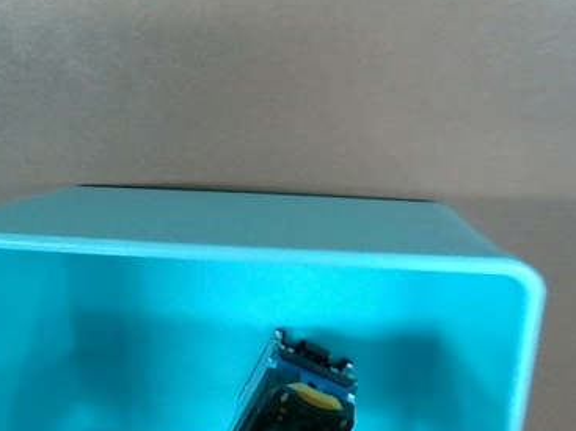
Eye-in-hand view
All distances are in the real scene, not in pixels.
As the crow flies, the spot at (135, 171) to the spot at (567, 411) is 167 millimetres.
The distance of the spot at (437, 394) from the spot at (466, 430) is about 37 millimetres.
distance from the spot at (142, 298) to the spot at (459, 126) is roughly 117 millimetres
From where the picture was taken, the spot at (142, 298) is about 206 millimetres away.
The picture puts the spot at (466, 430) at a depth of 163 millimetres.
